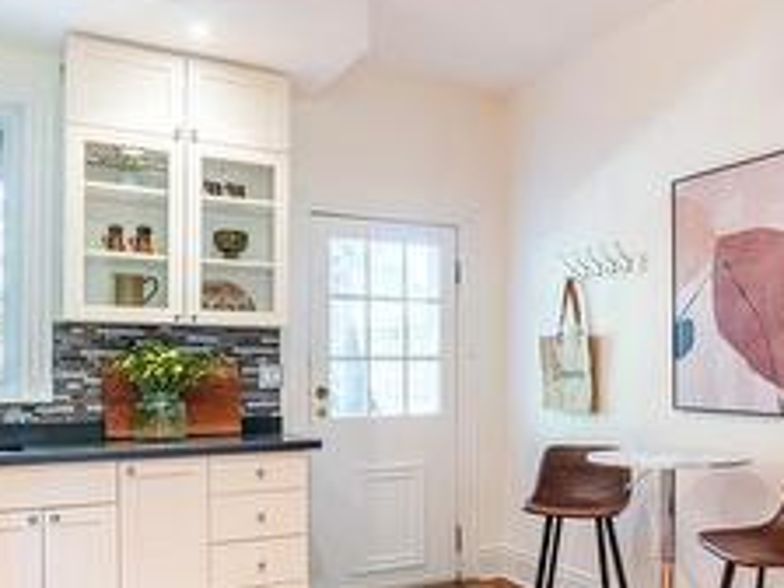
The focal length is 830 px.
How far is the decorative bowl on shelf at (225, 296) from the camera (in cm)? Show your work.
Edges: (200, 296), (253, 296)
Physical size ~ 23.3 cm
Size in pixels = 253 - 200 = 53 px
Depth = focal length * physical size / size in pixels = 830 * 23.3 / 53 = 364.9 cm
